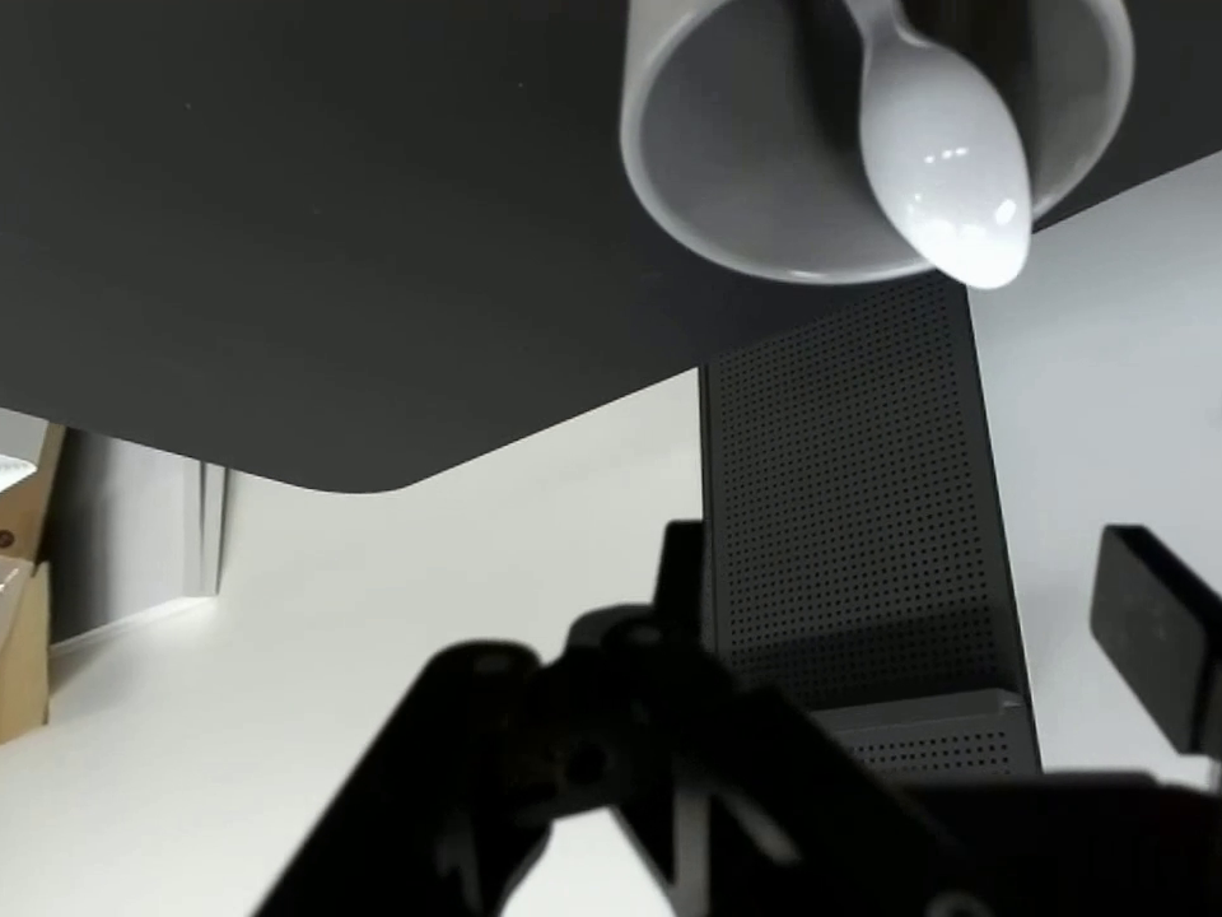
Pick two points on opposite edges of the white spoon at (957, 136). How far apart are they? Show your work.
True span ≈ 2.6 cm
Opposite edges: (862, 156), (1015, 125)
Span in pixels = √((1015 - 862)² + (156 - 125)²) = 156 px
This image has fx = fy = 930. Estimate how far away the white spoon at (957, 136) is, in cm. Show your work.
Depth = focal length · true span / span in pixels = 930 · 2.6 / 156 = 15.5 cm
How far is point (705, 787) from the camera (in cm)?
9.4
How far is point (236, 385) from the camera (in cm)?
50.2
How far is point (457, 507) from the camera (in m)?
1.28
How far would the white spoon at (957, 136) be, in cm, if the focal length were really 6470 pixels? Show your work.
Depth = focal length · true span / span in pixels = 6470 · 2.6 / 156 = 107.8 cm
